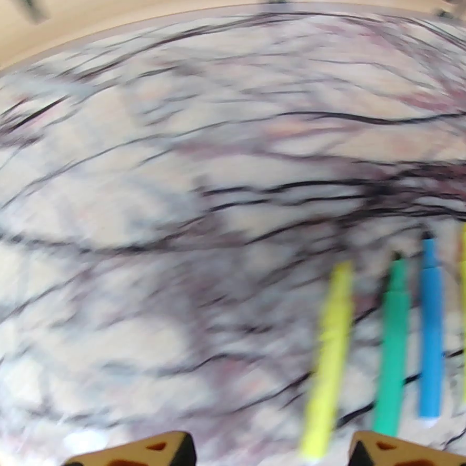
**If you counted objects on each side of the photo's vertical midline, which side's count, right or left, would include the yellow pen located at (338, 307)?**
right

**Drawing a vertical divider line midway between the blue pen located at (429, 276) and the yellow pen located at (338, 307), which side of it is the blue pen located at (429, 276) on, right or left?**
right

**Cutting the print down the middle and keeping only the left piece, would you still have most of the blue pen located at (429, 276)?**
no

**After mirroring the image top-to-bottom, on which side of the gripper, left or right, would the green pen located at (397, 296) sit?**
right

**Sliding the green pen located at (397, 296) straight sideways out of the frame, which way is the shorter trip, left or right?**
right

